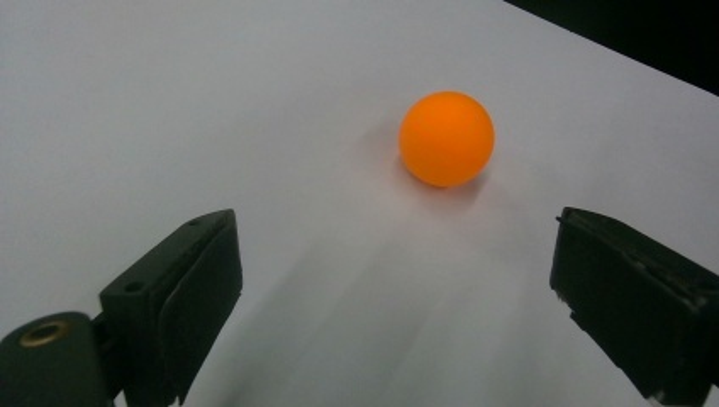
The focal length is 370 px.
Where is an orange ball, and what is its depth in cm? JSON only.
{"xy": [448, 129], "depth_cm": 14.1}
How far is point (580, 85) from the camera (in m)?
0.238
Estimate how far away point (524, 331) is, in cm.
13.2
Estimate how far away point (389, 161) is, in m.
0.172
